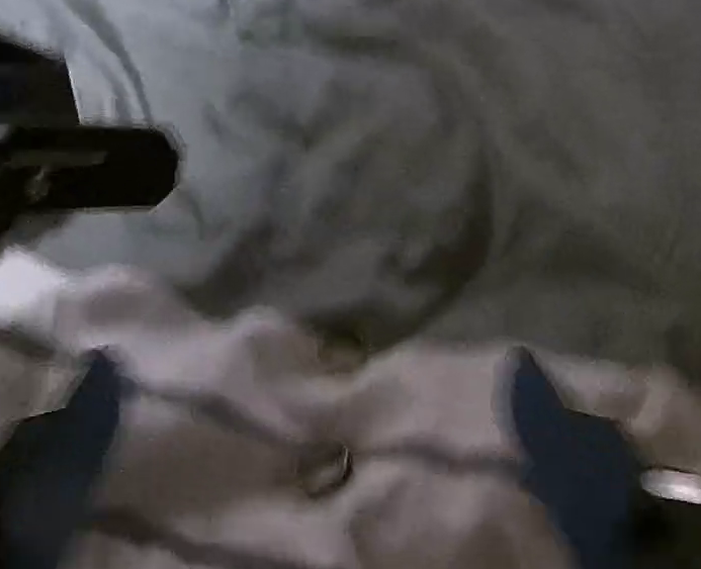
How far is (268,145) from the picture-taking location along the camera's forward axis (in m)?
0.306

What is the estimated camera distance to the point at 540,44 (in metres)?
0.360

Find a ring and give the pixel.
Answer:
(324, 468)

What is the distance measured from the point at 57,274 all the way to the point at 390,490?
0.167 metres

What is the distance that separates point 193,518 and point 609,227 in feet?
0.659

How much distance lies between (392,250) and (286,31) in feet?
0.624

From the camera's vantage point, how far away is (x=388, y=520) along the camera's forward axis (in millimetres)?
194

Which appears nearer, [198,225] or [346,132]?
[198,225]

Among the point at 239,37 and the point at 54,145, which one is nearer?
the point at 54,145

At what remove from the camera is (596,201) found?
0.269 m

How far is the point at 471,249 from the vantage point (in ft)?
0.882

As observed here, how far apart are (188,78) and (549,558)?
0.296 meters

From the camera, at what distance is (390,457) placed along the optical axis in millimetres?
212

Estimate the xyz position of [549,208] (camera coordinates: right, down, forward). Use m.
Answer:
(0.087, -0.031, 0.262)

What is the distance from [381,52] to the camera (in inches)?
14.13

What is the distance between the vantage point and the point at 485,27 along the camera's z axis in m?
0.363

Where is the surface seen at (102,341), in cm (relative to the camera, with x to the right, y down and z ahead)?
(-9.0, 2.3, 21.7)
